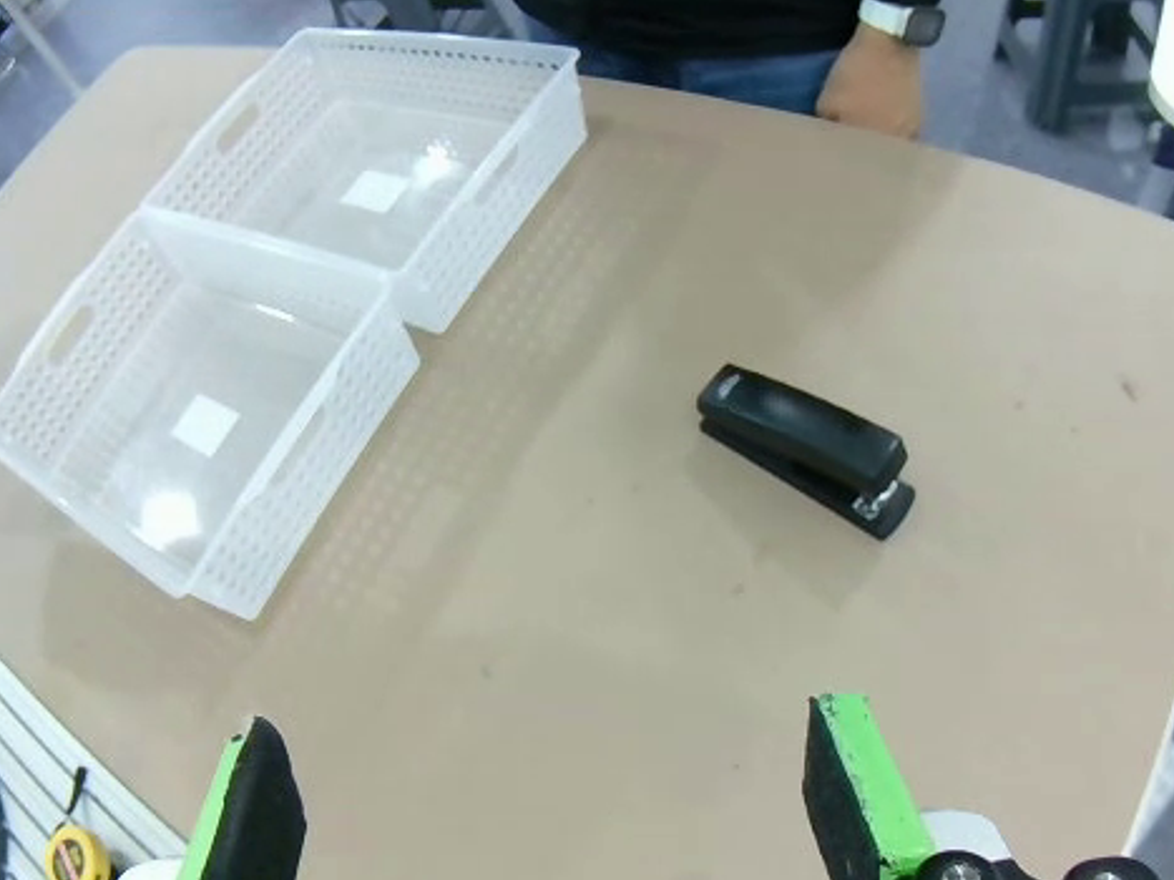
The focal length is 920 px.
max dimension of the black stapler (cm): 11.8
